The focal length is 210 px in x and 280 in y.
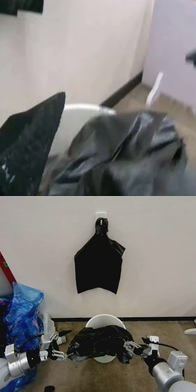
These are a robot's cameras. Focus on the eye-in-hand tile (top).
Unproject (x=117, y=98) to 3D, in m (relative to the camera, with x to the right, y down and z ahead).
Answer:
(0.104, 0.003, 1.081)

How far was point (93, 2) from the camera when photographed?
72.7cm

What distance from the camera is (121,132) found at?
0.382m

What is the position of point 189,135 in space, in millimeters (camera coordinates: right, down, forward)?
(423, 130, 929)

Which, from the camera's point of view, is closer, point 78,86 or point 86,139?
point 86,139

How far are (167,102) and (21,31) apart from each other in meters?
0.829

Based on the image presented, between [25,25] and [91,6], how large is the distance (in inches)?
10.07

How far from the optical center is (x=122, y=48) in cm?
99.4

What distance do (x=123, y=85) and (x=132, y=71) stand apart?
0.325 ft

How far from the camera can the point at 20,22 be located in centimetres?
52.9

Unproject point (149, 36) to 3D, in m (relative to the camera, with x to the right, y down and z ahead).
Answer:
(0.290, -0.260, 1.165)

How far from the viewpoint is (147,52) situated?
119.0cm

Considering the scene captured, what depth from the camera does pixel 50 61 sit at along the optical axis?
0.644 m

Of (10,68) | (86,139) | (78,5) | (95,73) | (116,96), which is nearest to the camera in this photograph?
(86,139)

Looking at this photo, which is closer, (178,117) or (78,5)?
(78,5)

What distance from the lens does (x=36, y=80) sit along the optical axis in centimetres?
62.0

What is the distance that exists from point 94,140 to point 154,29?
88.7 centimetres

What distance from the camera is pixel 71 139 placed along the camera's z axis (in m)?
0.497

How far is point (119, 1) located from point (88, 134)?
58.6cm

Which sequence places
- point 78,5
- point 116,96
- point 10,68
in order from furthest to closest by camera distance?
point 116,96 > point 78,5 > point 10,68

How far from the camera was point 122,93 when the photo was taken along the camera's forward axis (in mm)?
1122

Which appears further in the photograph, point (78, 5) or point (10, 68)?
point (78, 5)

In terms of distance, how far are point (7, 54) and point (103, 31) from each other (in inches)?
15.47
